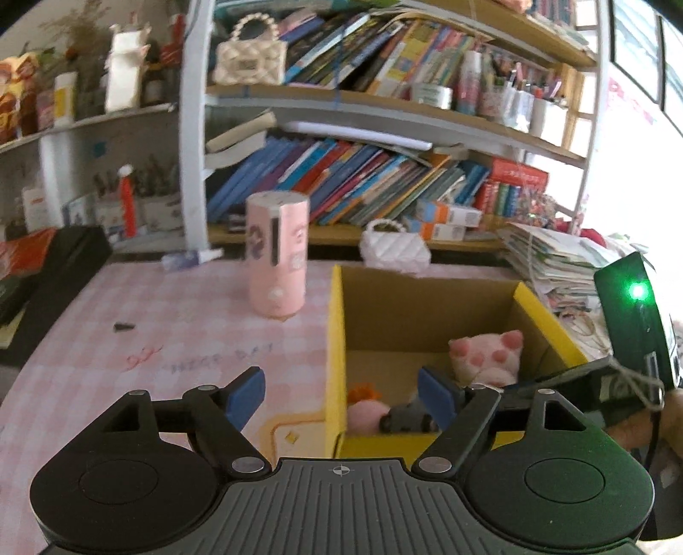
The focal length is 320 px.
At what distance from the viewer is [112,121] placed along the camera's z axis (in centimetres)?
62.3

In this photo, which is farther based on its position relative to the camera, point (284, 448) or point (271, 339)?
point (271, 339)

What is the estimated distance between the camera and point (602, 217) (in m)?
1.102

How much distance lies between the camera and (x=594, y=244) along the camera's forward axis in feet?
2.023

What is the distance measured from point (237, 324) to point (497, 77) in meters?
0.717

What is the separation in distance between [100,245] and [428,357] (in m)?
0.667

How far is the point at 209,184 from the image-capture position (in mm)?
617

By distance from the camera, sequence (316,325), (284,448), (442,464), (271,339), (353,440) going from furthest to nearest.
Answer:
(316,325), (271,339), (284,448), (353,440), (442,464)

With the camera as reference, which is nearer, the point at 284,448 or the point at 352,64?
the point at 284,448

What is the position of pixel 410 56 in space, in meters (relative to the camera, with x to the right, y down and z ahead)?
(0.144, -0.507, 0.529)

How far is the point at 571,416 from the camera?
0.070 m

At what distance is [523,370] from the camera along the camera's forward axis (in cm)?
33.3

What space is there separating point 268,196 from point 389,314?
0.731ft

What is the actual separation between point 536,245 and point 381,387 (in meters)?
0.459

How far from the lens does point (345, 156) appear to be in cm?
62.9

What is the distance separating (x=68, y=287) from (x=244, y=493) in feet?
1.944

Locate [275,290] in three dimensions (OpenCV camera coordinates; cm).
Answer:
(-9.2, -0.5, 43.1)

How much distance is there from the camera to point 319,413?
0.317 m

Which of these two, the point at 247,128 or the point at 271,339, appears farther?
the point at 247,128

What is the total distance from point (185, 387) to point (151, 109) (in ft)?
1.767

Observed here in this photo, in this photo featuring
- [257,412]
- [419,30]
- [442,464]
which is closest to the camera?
[442,464]

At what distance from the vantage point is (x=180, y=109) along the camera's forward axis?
0.435 meters

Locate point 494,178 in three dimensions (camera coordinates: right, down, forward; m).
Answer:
(0.392, -0.302, 0.725)
